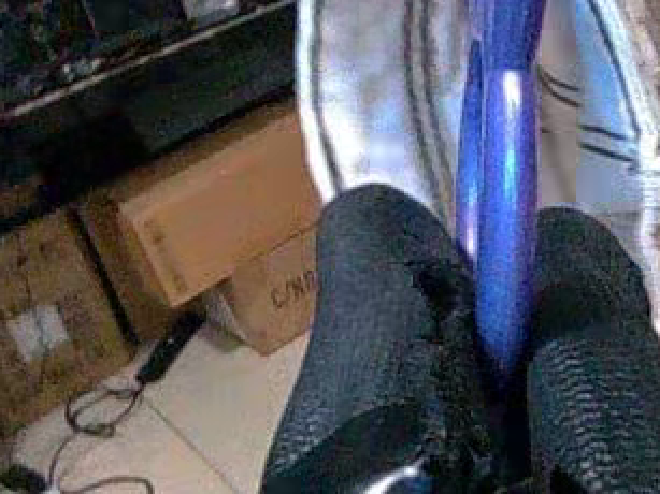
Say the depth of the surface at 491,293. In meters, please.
around 0.072 meters

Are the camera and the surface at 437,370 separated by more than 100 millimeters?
no

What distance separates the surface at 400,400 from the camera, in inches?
around 2.5 inches

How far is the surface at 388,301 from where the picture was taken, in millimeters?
around 74 millimeters

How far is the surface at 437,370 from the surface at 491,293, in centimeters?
around 0.9 centimeters

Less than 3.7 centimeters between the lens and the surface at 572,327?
no

